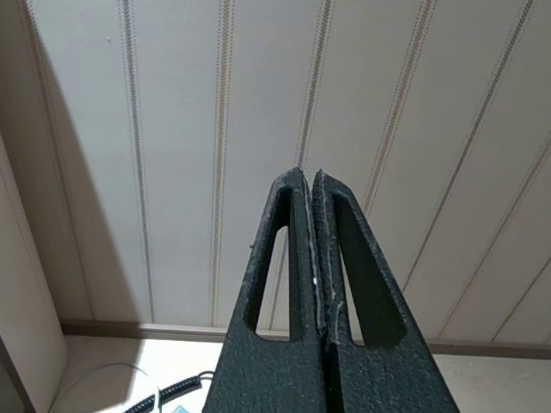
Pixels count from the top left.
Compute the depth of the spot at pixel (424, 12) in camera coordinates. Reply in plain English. 23.7 inches from the camera.
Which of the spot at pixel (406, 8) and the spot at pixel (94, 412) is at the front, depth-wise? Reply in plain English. The spot at pixel (406, 8), I think.
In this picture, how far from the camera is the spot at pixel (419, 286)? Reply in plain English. It's 37.1 inches away.
